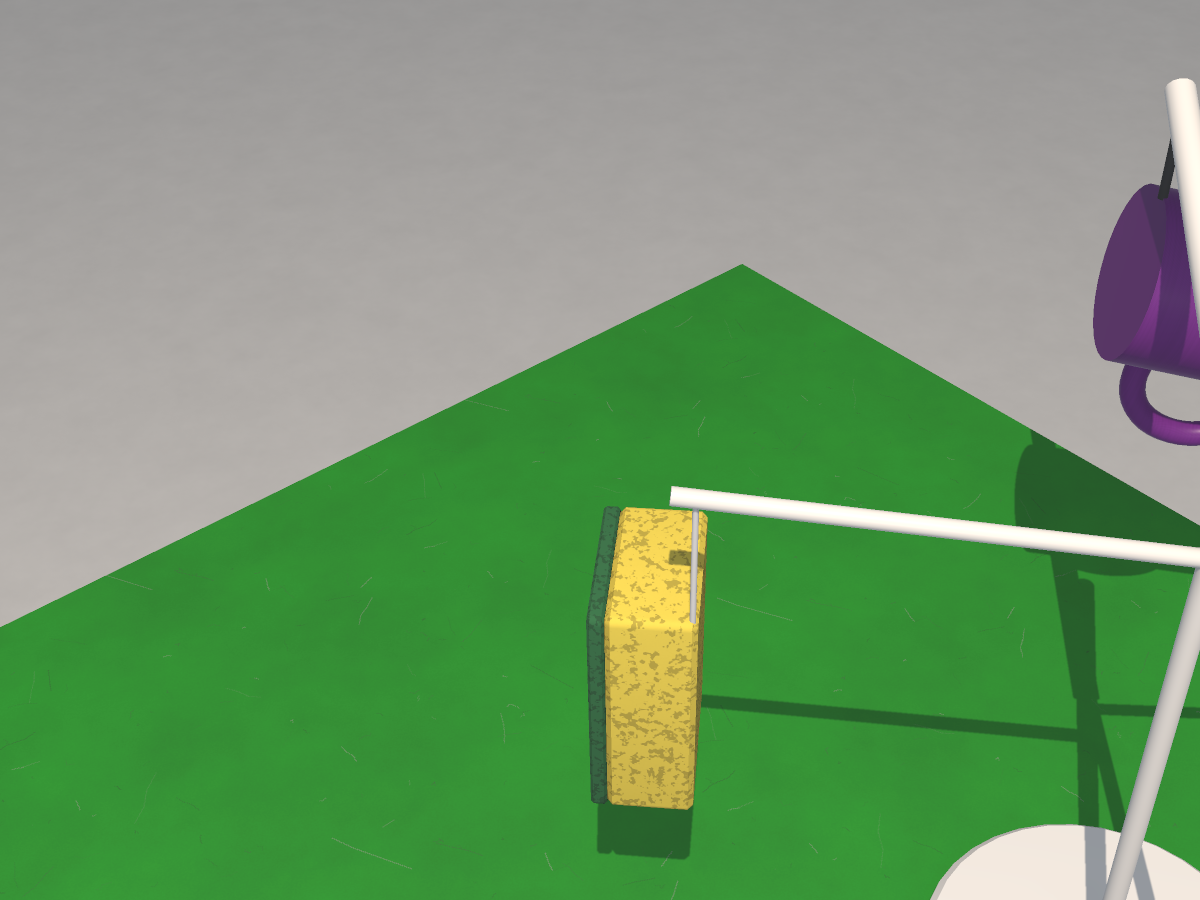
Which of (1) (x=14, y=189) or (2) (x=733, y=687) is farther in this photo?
(1) (x=14, y=189)

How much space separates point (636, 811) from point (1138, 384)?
27.8cm

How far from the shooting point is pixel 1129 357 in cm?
60.5

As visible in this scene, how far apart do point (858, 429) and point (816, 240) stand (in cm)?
161.6

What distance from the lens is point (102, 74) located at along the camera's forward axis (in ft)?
9.84

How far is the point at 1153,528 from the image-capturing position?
2.836 ft

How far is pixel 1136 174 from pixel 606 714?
90.72 inches

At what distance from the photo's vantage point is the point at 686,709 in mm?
574

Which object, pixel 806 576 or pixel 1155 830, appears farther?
pixel 806 576

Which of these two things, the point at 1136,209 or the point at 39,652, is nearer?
the point at 1136,209

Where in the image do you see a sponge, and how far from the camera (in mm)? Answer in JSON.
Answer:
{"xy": [645, 658], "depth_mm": 561}

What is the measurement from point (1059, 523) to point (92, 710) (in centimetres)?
49.5

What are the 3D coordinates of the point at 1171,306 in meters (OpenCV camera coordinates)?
(0.202, -0.051, 0.584)

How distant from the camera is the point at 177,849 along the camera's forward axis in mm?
711

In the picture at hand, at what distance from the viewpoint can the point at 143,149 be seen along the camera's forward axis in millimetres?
2772

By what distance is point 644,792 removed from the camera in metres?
0.60

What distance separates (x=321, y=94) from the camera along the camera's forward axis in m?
2.92

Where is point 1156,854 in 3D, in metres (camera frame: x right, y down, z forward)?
(0.230, 0.167, 0.684)
